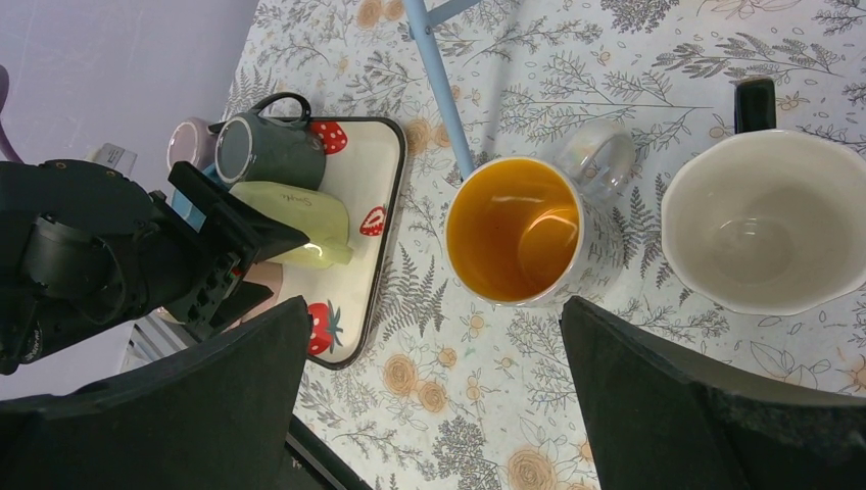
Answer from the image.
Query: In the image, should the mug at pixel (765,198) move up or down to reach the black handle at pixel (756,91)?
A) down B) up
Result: B)
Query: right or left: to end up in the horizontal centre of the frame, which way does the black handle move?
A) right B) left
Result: B)
